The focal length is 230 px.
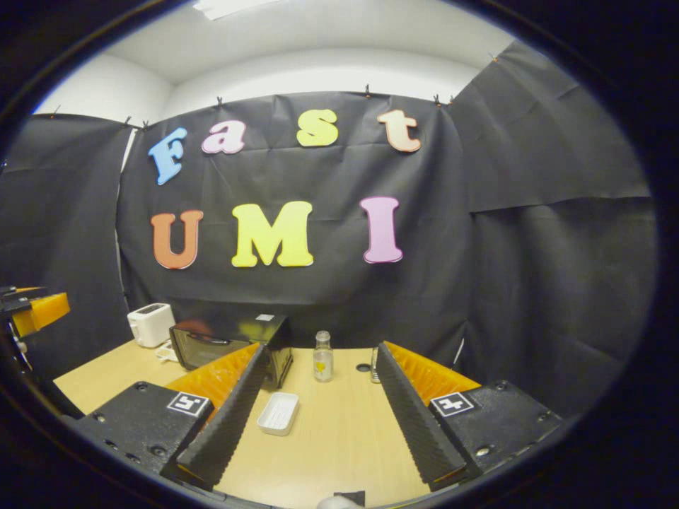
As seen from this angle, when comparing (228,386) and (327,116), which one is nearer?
(228,386)

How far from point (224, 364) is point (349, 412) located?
0.515 meters

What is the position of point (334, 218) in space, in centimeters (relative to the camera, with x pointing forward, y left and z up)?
(93.7, 1.7, 17.2)

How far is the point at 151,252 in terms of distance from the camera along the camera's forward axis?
2.938 feet

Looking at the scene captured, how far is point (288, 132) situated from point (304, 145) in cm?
11.8

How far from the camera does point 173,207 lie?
89.7 cm

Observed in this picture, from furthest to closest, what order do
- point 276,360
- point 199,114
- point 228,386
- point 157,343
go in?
1. point 199,114
2. point 157,343
3. point 276,360
4. point 228,386

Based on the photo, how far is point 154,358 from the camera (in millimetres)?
570

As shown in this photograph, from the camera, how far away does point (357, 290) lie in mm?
930

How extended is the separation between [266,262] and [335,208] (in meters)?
0.392

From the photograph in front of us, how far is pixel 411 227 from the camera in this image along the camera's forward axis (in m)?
0.928

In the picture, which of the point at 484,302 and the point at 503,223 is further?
the point at 484,302

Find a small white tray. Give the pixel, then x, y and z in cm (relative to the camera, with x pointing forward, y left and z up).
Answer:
(278, 413), at (40.1, 13.4, -42.9)

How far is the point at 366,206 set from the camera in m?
0.920

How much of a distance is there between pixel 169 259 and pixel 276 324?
2.415 feet

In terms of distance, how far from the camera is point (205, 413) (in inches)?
2.10

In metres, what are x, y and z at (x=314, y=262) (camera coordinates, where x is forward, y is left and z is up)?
(0.935, 0.103, -0.038)

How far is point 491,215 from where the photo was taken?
741 millimetres
